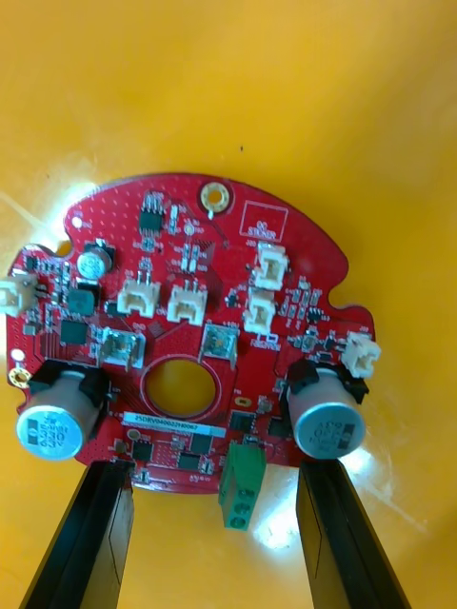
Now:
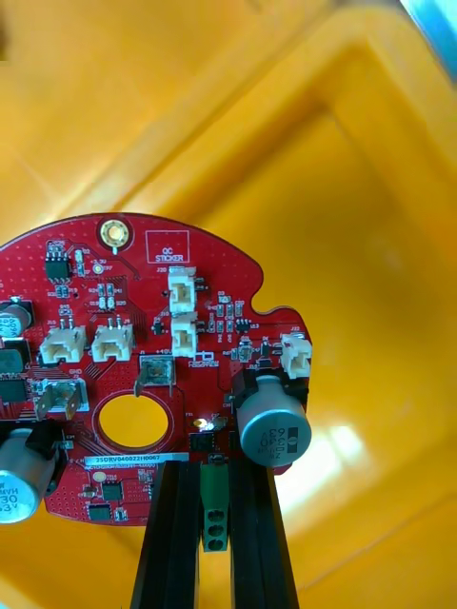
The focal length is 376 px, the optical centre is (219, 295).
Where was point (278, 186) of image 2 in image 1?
out of view
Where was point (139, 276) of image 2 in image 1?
moved
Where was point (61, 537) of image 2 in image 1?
out of view
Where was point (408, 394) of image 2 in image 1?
out of view
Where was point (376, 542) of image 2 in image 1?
out of view
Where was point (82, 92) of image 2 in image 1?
out of view
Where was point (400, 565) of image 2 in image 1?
out of view
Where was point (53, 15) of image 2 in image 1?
out of view
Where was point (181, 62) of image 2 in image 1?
out of view
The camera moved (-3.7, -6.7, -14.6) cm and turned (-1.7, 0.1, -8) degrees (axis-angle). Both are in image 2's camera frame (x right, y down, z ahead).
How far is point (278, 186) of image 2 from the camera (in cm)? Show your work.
Match in image 1: out of view, so can't triangulate
Depth by eye ≈ 21.6 cm
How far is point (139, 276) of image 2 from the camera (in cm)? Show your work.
Match in image 1: it moved, so can't triangulate
Depth by eye ≈ 8.5 cm
